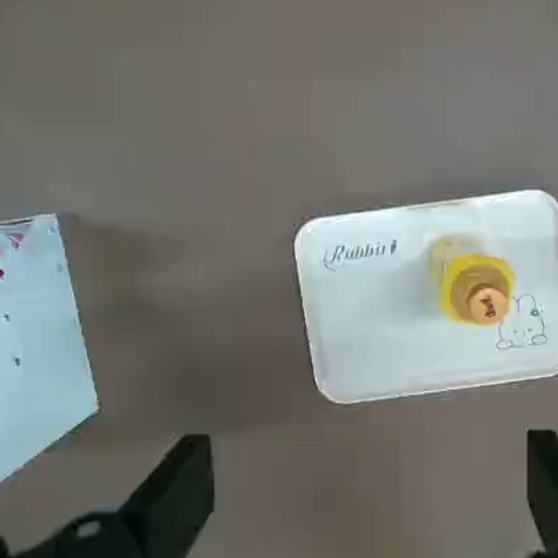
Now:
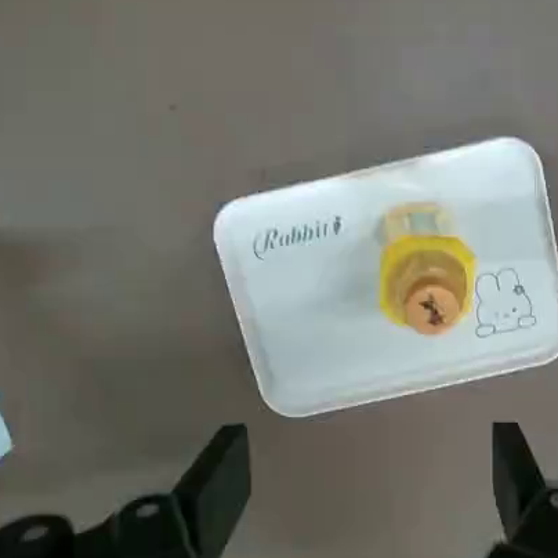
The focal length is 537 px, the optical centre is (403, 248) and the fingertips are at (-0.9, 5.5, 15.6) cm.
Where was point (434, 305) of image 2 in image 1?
[491, 302]
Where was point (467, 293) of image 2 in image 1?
[509, 303]
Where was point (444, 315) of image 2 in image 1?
[496, 311]
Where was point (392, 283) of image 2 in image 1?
[455, 287]
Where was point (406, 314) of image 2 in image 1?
[468, 308]
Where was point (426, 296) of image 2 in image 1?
[485, 295]
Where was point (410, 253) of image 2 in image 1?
[469, 265]
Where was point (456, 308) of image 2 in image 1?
[505, 307]
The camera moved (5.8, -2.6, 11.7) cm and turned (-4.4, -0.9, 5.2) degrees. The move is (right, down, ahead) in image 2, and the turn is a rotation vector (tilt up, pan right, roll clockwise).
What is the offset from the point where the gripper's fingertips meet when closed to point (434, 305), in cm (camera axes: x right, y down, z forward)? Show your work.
Same point in image 1: (491, 302)
Lens distortion: small
Without the rotation = (491, 302) rotated by (4.4, 0.9, -5.2) degrees = (502, 252)
Disparity in x = 502 - 434 = 68 px
Pixels from centre = 502 - 403 = 99 px
Depth = (focal length · move right - pixels from centre · move ahead) / disparity = (537 · 5.8 - 99 · 11.7) / 68 = (3114.6 - 1158.3) / 68 = 1956.3 / 68 = 28.8 cm
Right of the camera = (x - centre x) · depth / focal length = (434 - 403) · 28.8 / 537 = 1.7 cm
Down from the camera = (y - centre y) · depth / focal length = (305 - 248) · 28.8 / 537 = 3.1 cm
From the fingertips = (right, down, depth) - fingertips = (1.7, 3.1, 28.8) - (-0.9, 5.5, 15.6) = (2.6, -2.4, 13.2) cm
Would the fingertips close on that exact spot? no
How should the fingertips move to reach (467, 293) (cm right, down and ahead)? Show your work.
Same point in image 1: (509, 303)
Lens distortion: small
Without the rotation = (509, 303) rotated by (4.4, 0.9, -5.2) degrees = (520, 252)
Disparity in x = 520 - 467 = 53 px
Pixels from centre = 520 - 403 = 117 px
Depth = (focal length · move right - pixels from centre · move ahead) / disparity = (537 · 5.8 - 117 · 11.7) / 53 = (3114.6 - 1368.9) / 53 = 1745.7 / 53 = 32.9 cm
Right of the camera = (x - centre x) · depth / focal length = (467 - 403) · 32.9 / 537 = 3.9 cm
Down from the camera = (y - centre y) · depth / focal length = (293 - 248) · 32.9 / 537 = 2.8 cm
From the fingertips = (right, down, depth) - fingertips = (3.9, 2.8, 32.9) - (-0.9, 5.5, 15.6) = (4.8, -2.7, 17.3) cm
Would the fingertips close on that exact spot? no
